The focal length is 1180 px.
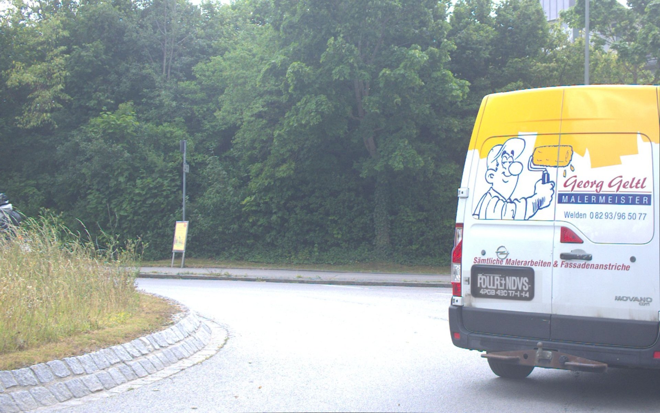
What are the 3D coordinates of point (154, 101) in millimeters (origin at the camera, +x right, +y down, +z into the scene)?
(-5159, -2981, 35024)

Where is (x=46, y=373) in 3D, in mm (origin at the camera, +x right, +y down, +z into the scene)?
(-2026, 1223, 8488)

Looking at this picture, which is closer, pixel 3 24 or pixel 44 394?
pixel 44 394

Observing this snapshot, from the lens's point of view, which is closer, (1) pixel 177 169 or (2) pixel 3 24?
(1) pixel 177 169

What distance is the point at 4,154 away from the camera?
1492 inches

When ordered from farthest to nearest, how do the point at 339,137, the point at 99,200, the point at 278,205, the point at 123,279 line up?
the point at 99,200
the point at 278,205
the point at 339,137
the point at 123,279

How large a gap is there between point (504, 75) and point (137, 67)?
35.9ft

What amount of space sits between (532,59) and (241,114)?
334 inches

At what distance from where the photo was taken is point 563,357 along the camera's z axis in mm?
8801

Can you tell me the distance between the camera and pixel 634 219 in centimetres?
860

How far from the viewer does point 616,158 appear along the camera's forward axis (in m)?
8.71

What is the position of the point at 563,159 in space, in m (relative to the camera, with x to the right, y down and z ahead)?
(1.79, -0.32, 8.95)

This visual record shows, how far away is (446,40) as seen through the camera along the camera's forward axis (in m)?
30.5

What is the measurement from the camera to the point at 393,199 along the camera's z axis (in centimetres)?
3177

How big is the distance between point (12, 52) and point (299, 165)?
10.8 meters

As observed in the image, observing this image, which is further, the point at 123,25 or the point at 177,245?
the point at 123,25

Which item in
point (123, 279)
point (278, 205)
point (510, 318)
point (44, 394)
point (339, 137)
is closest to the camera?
point (44, 394)

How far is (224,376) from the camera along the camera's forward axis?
393 inches

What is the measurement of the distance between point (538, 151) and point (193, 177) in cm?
2545

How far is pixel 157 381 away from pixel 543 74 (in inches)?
959

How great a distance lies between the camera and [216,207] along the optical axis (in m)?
33.1

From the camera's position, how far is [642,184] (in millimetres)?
8601

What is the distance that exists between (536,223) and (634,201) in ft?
2.57
